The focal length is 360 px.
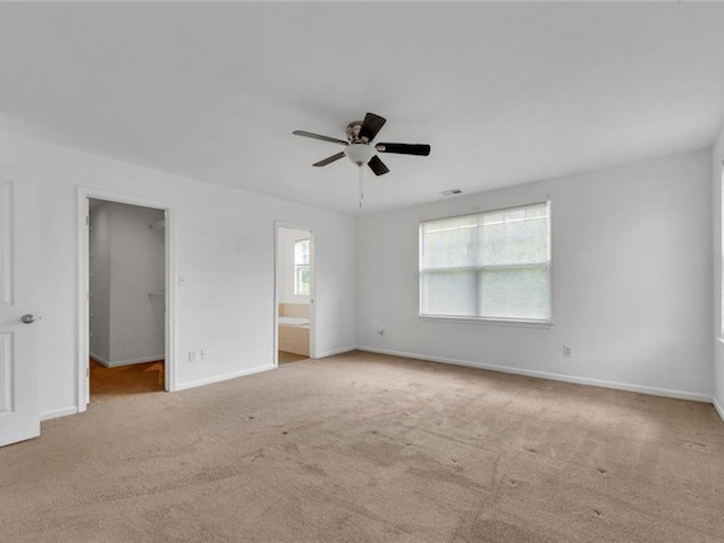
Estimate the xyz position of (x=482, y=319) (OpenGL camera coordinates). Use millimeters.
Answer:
(1682, -676, -4968)

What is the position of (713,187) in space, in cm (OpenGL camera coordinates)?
(339, 81, -345)

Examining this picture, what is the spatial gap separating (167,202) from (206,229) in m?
0.53

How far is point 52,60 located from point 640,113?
4.00 meters

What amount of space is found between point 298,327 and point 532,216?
158 inches

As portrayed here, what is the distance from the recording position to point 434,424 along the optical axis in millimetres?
3034

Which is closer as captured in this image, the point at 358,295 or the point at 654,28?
the point at 654,28

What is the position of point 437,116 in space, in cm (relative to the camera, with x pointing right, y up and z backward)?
(57, 119, -273)

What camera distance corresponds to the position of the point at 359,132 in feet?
8.89

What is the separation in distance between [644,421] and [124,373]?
595cm

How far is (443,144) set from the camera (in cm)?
329

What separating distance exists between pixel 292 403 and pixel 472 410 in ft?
5.74

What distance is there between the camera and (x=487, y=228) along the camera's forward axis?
4.98 meters

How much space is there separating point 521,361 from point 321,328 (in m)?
3.01

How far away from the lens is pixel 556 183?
439cm

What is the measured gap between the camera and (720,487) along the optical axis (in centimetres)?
207

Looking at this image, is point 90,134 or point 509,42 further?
point 90,134

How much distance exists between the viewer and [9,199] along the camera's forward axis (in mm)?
2674

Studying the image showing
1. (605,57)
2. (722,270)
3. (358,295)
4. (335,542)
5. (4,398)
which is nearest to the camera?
(335,542)

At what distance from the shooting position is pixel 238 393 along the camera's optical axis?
12.8 ft

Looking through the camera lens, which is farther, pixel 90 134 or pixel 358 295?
pixel 358 295

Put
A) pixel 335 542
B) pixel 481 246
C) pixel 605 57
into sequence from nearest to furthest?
pixel 335 542, pixel 605 57, pixel 481 246

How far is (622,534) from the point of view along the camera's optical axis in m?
1.69
